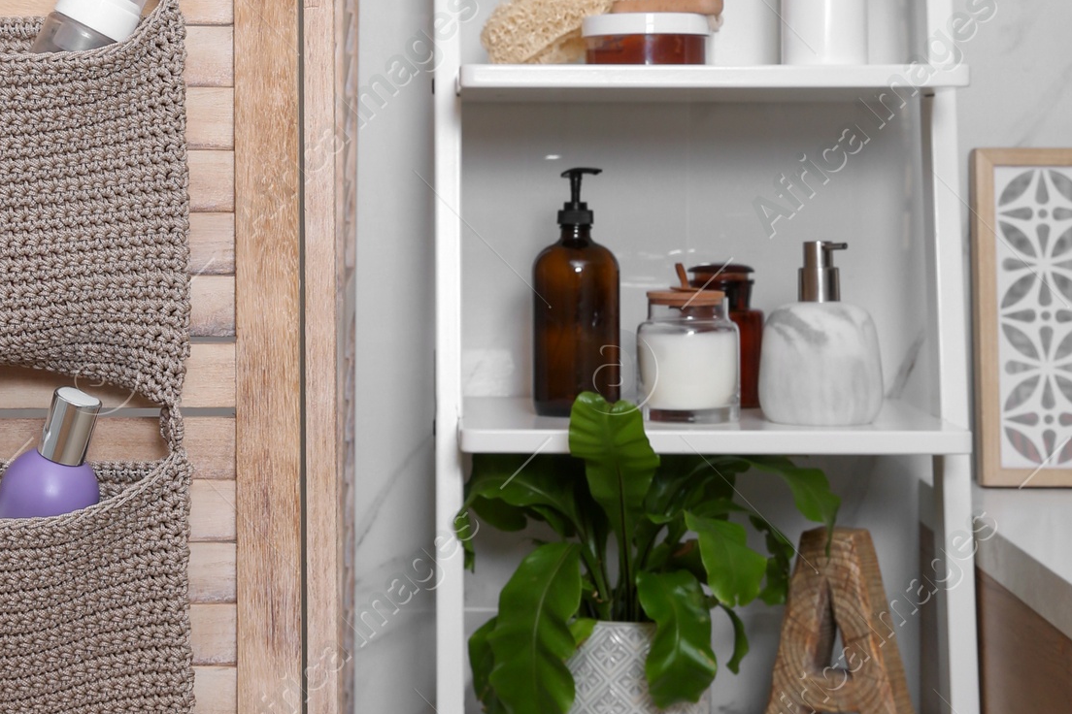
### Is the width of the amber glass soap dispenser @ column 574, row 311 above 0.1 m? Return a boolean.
False

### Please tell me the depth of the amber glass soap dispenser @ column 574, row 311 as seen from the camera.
1.50 m

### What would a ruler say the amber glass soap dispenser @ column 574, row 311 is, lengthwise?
0.18 m

